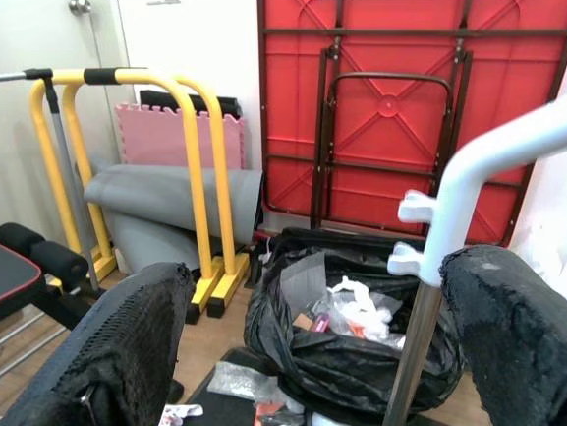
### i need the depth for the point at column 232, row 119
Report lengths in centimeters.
140.4 cm

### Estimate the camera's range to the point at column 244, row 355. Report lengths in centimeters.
112.0 cm

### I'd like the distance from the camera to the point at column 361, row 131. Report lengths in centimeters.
127.5 cm

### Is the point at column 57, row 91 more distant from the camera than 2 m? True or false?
false

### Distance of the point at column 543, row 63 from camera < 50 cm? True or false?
false

